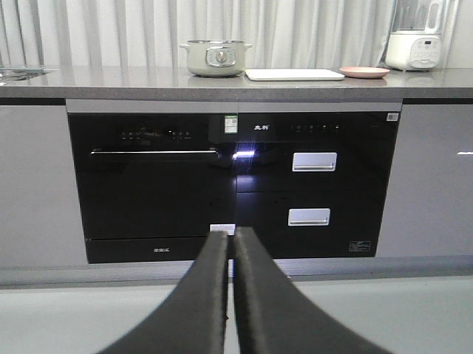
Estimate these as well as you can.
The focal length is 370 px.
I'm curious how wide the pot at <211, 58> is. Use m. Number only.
0.14

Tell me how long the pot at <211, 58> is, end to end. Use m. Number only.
0.23

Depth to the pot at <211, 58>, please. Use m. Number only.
1.44

